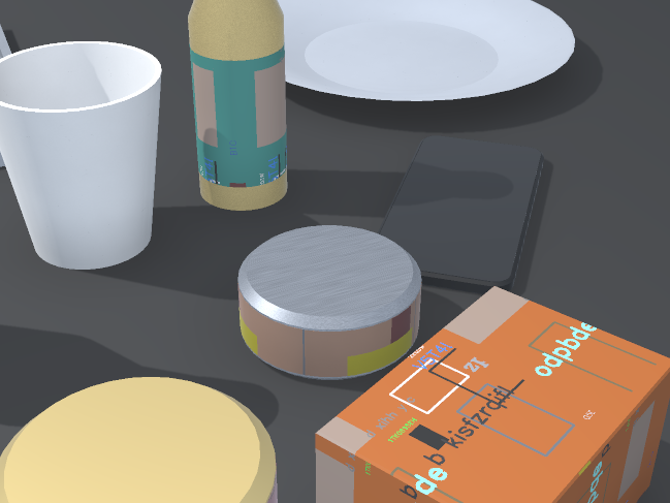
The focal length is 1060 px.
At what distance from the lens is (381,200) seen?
0.613 m

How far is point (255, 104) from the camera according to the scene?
0.570 metres

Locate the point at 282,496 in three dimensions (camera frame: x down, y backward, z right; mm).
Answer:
(96, -414, -21)

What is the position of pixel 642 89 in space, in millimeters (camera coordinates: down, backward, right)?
(-114, -749, 216)

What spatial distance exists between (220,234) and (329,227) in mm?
86

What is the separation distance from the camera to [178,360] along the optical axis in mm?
486

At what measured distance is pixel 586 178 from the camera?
25.10 inches

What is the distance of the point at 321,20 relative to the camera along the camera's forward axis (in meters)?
0.841

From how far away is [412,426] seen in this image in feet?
1.164

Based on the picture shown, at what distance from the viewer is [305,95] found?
738 millimetres

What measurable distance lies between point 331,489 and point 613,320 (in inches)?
8.32

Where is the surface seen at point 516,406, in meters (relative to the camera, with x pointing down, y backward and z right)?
(0.053, -0.364, 0.062)

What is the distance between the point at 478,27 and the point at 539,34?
0.056 m

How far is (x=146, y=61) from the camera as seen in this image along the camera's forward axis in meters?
0.547

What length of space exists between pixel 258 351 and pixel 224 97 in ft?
0.512

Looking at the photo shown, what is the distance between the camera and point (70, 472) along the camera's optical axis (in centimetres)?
27.0
